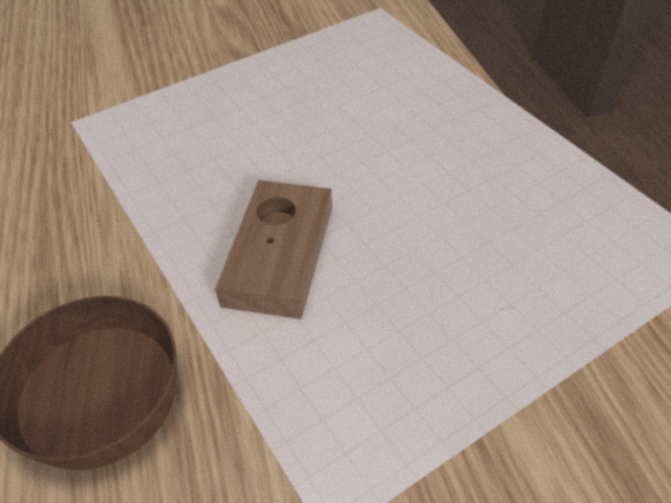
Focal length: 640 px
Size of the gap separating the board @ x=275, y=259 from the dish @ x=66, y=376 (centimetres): 2.9 centimeters
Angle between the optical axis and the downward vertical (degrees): 41 degrees
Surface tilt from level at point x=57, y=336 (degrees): 76 degrees
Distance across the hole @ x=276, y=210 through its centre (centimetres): 2.0 centimeters
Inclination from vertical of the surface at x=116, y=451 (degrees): 12 degrees
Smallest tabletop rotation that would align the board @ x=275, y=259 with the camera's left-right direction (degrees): 79 degrees
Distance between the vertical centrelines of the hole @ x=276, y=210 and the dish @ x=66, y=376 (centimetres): 12.1 centimeters
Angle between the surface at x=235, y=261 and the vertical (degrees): 90 degrees
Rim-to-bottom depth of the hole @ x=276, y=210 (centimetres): 1.2 centimeters
